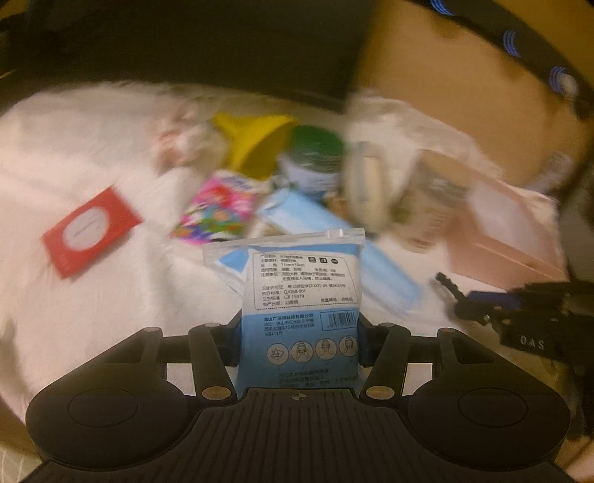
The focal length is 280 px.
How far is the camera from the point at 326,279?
0.129 meters

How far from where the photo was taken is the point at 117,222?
0.223m

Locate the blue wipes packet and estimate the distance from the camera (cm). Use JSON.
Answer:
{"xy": [303, 297], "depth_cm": 12.2}

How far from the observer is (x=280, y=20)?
0.869 ft

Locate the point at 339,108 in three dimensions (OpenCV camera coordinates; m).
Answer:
(0.051, -0.184, 0.336)

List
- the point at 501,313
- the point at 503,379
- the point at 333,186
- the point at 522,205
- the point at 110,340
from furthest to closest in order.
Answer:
the point at 522,205
the point at 333,186
the point at 501,313
the point at 110,340
the point at 503,379

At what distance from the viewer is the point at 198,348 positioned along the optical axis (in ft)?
0.269

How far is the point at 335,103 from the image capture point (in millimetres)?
332

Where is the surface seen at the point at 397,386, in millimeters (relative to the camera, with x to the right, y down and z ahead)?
(26, 37, 66)

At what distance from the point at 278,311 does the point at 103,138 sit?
0.324 meters

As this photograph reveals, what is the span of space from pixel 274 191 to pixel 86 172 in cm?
22.3

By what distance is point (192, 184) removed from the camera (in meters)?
0.259

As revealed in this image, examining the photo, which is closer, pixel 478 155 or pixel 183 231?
pixel 183 231

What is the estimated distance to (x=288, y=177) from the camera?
11.06 inches

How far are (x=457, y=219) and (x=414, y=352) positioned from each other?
11.35 inches

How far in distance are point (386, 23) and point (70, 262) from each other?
0.538m

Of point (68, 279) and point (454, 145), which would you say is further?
point (454, 145)

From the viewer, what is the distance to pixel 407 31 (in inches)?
13.36
